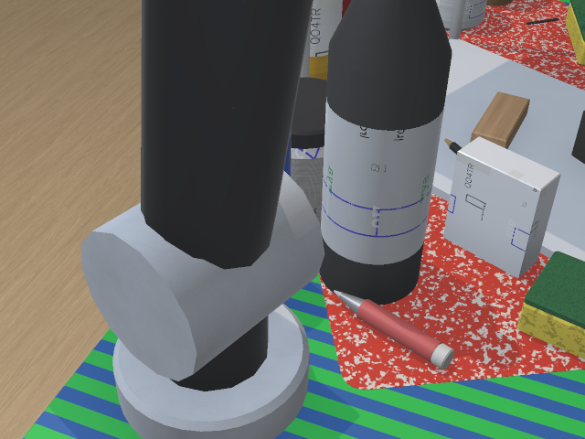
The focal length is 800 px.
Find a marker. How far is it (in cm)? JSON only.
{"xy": [399, 330], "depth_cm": 54.7}
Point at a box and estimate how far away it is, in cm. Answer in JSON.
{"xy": [500, 205], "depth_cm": 58.7}
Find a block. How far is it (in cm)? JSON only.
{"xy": [502, 119], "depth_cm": 73.6}
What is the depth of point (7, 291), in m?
1.871
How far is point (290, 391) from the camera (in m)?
0.482
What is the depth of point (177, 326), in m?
0.408
